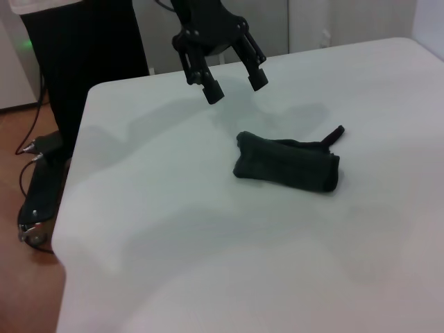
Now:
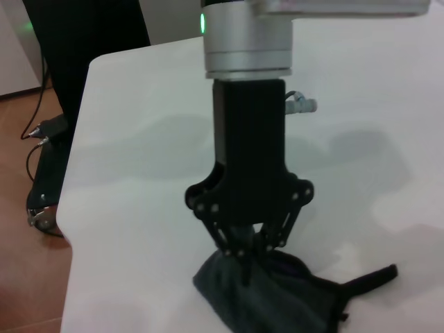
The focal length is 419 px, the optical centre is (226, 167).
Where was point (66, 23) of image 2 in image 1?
[66, 45]
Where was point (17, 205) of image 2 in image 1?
[9, 219]
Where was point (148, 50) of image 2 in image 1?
[148, 78]
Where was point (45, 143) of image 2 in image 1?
[39, 159]
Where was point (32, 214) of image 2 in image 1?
[23, 230]
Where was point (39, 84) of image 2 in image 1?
[36, 100]
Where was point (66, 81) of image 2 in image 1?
[63, 99]
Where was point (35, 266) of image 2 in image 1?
[23, 282]
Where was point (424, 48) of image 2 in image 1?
[405, 88]
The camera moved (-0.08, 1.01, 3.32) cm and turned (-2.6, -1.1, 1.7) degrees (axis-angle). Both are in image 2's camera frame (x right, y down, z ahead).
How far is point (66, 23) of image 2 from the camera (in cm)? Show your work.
Same point in image 1: (66, 45)
Lens distortion: small
Corrected for the turn = (66, 45) rotated by (2.6, 1.1, -1.7) degrees = (69, 30)
Shift in y = 30 - 23 = 7 px, too small to triangulate
Depth by eye ≈ 144.2 cm
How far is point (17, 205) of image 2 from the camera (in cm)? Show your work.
Same point in image 1: (9, 219)
Lens distortion: small
Corrected for the turn = (9, 219) rotated by (2.6, 1.1, -1.7) degrees = (21, 206)
Shift in x = 21 - 17 = 4 px, too small to triangulate
Depth by eye ≈ 170.8 cm
